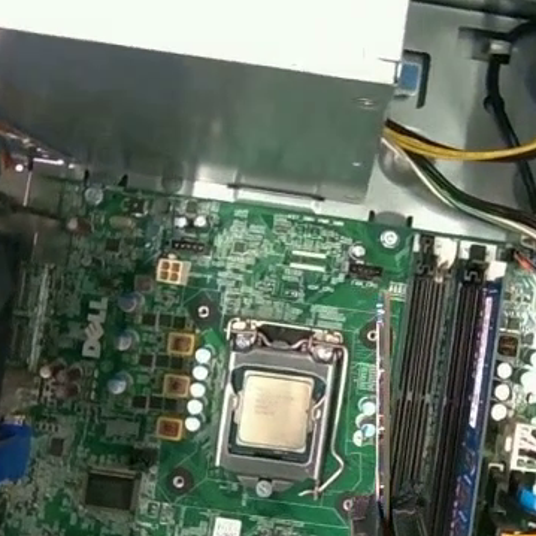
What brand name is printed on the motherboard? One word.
Dell
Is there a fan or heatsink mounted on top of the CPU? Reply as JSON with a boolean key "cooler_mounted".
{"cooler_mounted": false}
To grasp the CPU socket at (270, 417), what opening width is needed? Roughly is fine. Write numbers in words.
forty-seven millimetres
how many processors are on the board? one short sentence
There is one processor on the board.
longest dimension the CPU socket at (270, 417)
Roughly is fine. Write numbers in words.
sixty-eight millimetres
